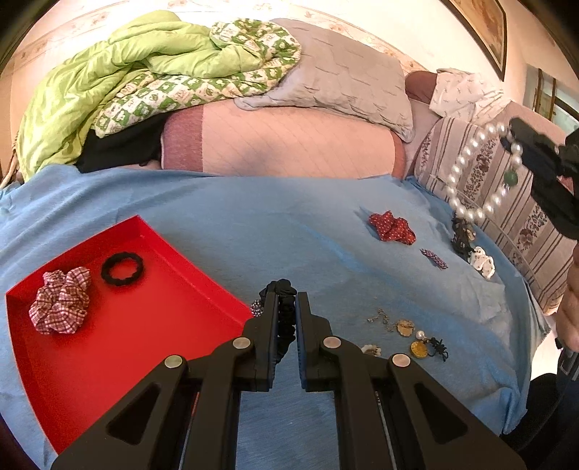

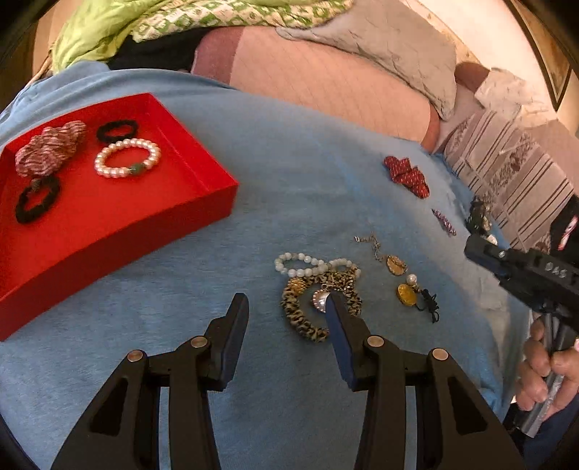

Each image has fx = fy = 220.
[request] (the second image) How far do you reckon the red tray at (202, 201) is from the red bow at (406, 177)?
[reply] 12.6 inches
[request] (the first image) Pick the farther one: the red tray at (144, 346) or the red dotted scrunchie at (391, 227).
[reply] The red dotted scrunchie
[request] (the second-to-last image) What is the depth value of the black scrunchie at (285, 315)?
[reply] 4.5 inches
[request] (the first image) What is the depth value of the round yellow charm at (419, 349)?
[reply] 8.3 inches
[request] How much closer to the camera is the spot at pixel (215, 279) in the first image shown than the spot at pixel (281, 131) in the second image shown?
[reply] 2.3 inches
